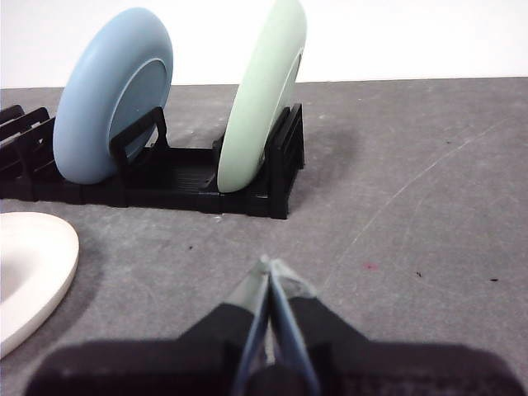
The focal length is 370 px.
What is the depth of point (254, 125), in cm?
29.2
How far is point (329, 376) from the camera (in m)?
0.06
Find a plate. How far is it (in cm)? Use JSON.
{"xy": [121, 76], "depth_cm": 33.9}
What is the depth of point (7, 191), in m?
0.45
